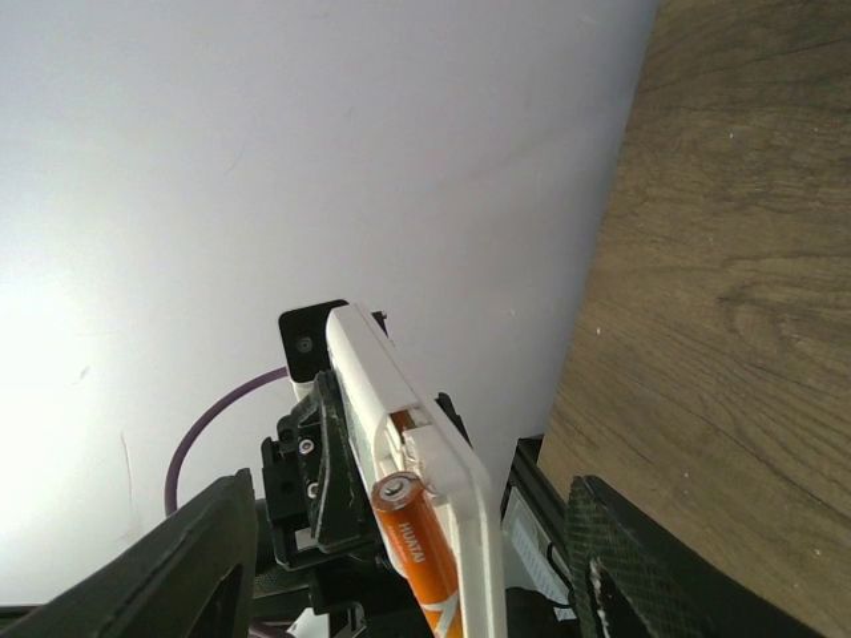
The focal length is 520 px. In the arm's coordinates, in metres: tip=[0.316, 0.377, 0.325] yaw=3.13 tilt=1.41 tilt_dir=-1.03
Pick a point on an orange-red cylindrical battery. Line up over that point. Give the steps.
Orange-red cylindrical battery: pixel (406, 515)
Going straight down, the gripper lands at: (439, 506)
Gap right in the picture ≈ -0.005 m
Gap up in the picture ≈ 0.000 m
Picture right, in the arm's axes = (cos(yaw), sin(yaw)) = (cos(3.13), sin(3.13)) = (-1.000, 0.012)
Picture up, in the arm's axes = (-sin(yaw), cos(yaw)) = (-0.012, -1.000)
Move = gap right * picture right + gap up * picture up = -0.005 * (-1.000, 0.012) + 0.000 * (-0.012, -1.000) = (0.005, 0.000) m
Target = tip + move = (0.316, 0.377) + (0.005, 0.000) = (0.321, 0.377) m
Distance to move = sqrt(0.005^2 + 0.000^2) = 0.005 m
Lined up before moving (within 0.02 m)? 0.005 < 0.02, so yes
